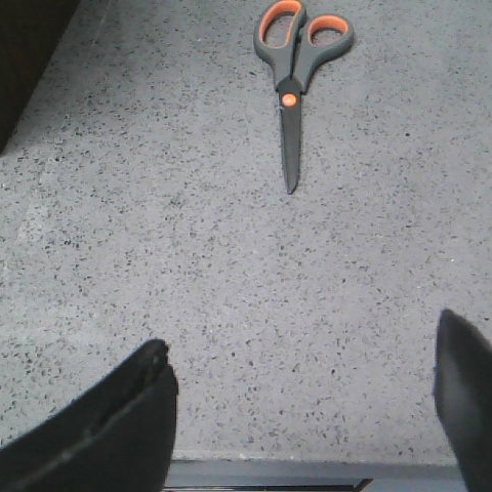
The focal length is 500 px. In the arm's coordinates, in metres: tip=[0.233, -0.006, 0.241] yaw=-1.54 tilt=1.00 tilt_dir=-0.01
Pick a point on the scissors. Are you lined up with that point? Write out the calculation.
Scissors: pixel (293, 60)
Going straight down, the gripper lands at: (295, 489)
Error right in the picture ~ 0.001 m
Error up in the picture ~ 0.296 m
Picture right, in the arm's axes = (cos(yaw), sin(yaw)) = (cos(-1.54), sin(-1.54)) = (0.031, -1.000)
Picture up, in the arm's axes = (-sin(yaw), cos(yaw)) = (1.000, 0.031)
Move = error right * picture right + error up * picture up = 0.001 * (0.031, -1.000) + 0.296 * (1.000, 0.031) = (0.296, 0.008) m
Target = tip + move = (0.233, -0.006) + (0.296, 0.008) = (0.529, 0.002) m
Length of the move = sqrt(0.296**2 + 0.008**2) = 0.296 m
Lined up (within 0.02 m)? 0.296 >= 0.02, so no
